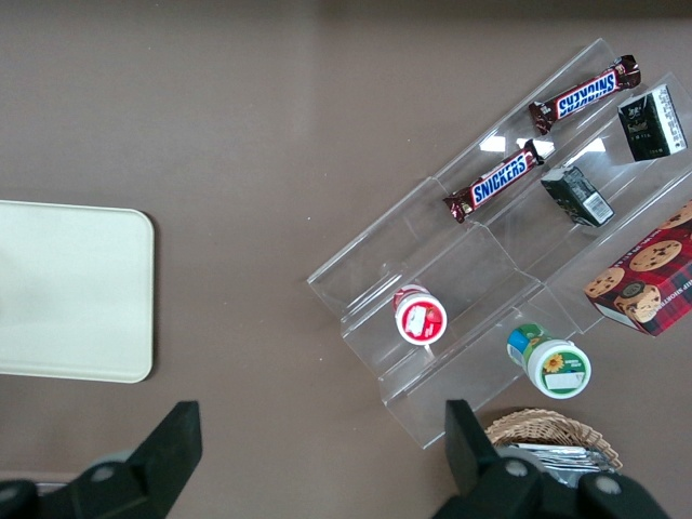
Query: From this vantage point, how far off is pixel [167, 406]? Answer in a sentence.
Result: Judging by eye, pixel [167, 406] is 65.1 cm from the camera.
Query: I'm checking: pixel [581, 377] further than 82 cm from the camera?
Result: no
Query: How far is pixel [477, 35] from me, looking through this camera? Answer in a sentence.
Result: Judging by eye, pixel [477, 35] is 56.6 cm from the camera.
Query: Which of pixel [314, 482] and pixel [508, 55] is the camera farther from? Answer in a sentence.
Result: Seen from the camera, of pixel [314, 482] and pixel [508, 55] the further one is pixel [314, 482].
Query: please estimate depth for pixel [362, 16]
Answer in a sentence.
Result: Along the camera's viewing axis, pixel [362, 16] is 56.8 cm out.
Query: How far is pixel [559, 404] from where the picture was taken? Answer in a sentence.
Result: Seen from the camera, pixel [559, 404] lies at a depth of 61.8 cm.
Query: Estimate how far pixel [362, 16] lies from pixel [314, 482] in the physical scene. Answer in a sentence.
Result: Pixel [314, 482] and pixel [362, 16] are 67.1 cm apart.
